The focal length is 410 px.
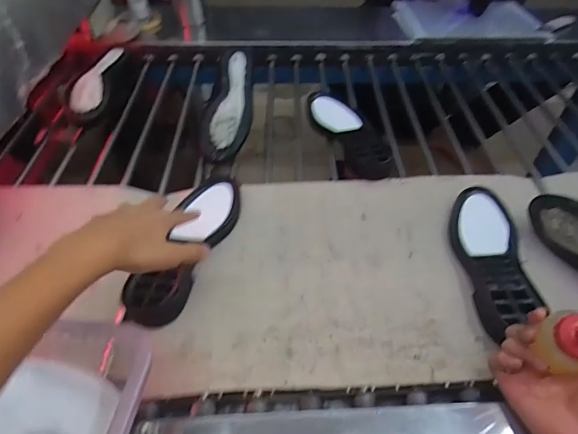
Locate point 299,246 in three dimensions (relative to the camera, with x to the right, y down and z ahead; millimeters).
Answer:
(15, 42, 583)

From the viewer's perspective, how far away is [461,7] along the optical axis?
116.7 centimetres

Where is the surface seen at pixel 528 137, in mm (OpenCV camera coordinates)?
(438, -146, 735)

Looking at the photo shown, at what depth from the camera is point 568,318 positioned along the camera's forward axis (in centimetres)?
33.1

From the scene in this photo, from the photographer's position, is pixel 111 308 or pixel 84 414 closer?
pixel 84 414

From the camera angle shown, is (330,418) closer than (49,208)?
Yes

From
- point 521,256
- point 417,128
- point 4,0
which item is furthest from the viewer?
point 417,128

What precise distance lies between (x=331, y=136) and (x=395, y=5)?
0.592 m

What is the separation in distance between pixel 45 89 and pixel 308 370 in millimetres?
819

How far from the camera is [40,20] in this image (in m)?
0.694

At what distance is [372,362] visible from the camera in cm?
46.7

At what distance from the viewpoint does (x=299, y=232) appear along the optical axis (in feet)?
1.967

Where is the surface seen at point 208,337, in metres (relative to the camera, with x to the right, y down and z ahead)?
(-0.095, 0.144, 0.497)

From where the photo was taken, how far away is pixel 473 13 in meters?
1.069

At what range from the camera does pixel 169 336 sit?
1.632 feet

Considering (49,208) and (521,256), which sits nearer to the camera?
(521,256)

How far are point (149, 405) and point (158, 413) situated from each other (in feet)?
0.041

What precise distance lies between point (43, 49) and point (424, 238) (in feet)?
2.262

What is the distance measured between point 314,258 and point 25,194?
1.558 ft

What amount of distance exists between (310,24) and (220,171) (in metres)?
0.575

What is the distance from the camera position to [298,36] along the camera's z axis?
3.424 ft

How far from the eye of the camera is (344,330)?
494 mm

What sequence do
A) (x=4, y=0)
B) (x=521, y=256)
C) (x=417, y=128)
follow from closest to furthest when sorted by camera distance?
(x=521, y=256) < (x=4, y=0) < (x=417, y=128)
